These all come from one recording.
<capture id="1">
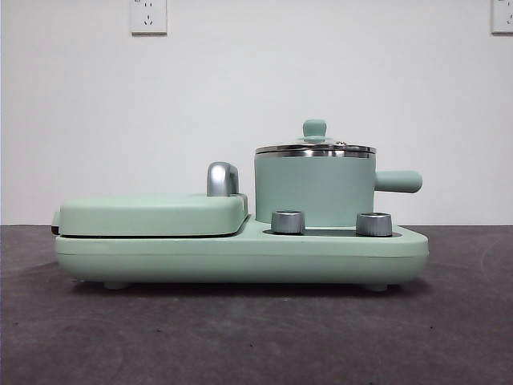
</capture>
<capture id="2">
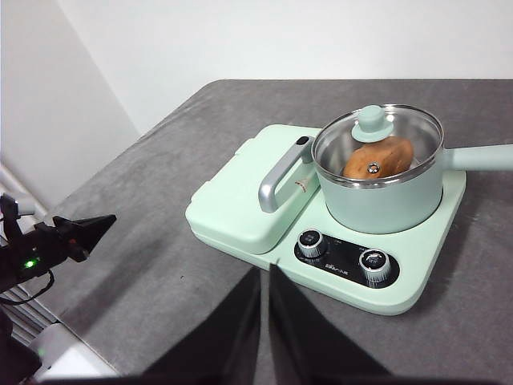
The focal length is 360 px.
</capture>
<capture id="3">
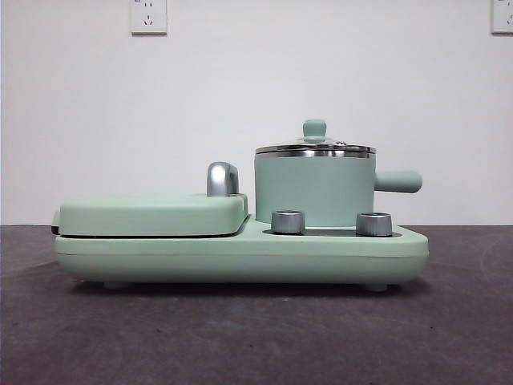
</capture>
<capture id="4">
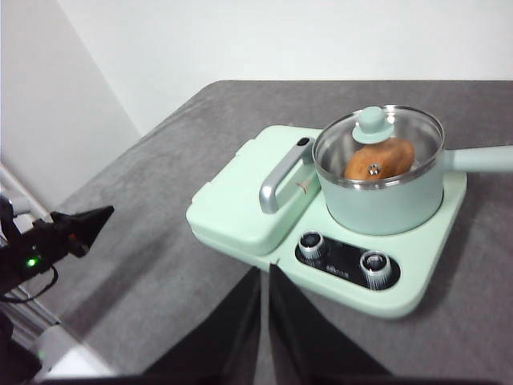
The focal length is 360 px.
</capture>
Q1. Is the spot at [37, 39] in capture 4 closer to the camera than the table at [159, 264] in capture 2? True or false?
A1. False.

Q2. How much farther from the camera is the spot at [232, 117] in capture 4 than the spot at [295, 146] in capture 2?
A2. 41.7 cm.

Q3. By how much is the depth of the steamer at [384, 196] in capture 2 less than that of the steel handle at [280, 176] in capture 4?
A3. 8.3 cm.

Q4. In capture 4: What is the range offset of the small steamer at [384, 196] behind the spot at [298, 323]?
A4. 32.5 cm.

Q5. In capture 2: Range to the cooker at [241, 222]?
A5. 50.4 cm.

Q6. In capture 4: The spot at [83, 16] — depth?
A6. 135.1 cm.

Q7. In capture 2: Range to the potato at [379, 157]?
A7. 43.3 cm.

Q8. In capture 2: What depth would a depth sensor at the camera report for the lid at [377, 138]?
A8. 42.4 cm.

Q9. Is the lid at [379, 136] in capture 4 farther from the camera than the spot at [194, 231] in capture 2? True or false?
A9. False.

